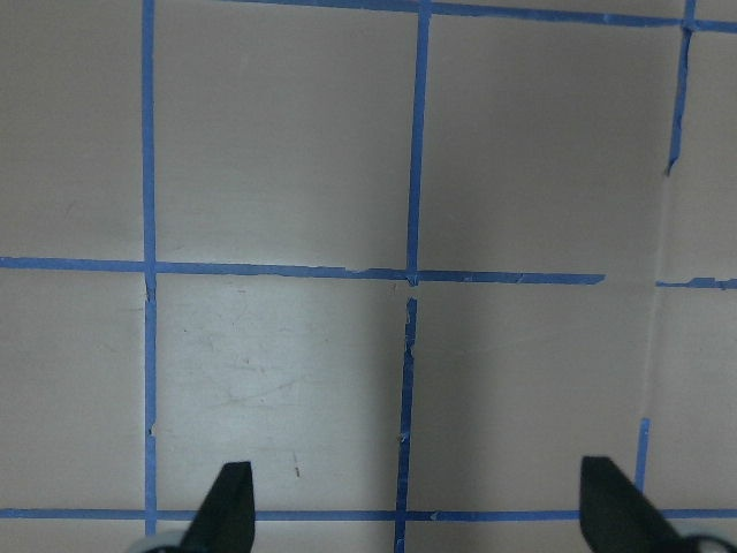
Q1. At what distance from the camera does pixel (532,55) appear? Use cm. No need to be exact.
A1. 48 cm.

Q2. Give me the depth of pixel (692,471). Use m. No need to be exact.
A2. 0.54 m.

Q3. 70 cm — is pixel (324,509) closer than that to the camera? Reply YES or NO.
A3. YES.

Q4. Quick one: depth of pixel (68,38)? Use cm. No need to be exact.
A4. 46 cm.

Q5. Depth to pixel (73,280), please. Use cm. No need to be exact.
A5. 48 cm.

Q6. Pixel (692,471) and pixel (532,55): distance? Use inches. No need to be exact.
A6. 17 in.

